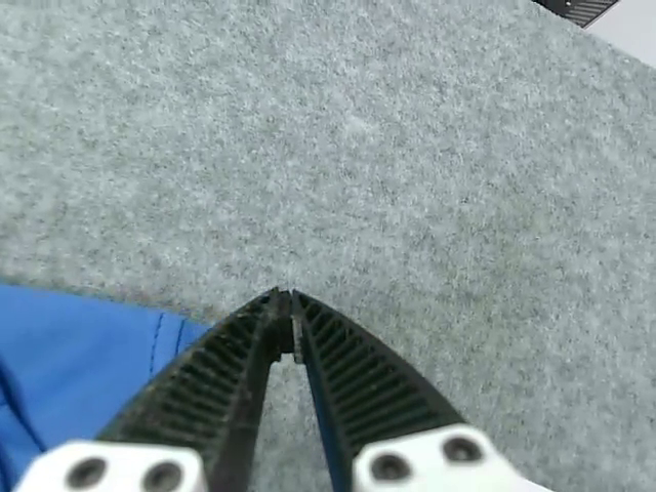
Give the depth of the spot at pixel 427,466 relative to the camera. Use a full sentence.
Seen from the camera, the spot at pixel 427,466 lies at a depth of 2.9 inches.
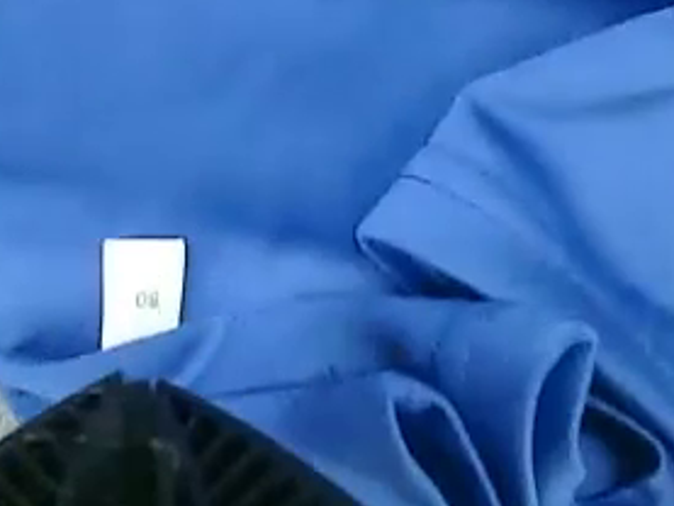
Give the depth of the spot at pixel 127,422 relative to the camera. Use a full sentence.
Seen from the camera, the spot at pixel 127,422 lies at a depth of 4.9 inches.
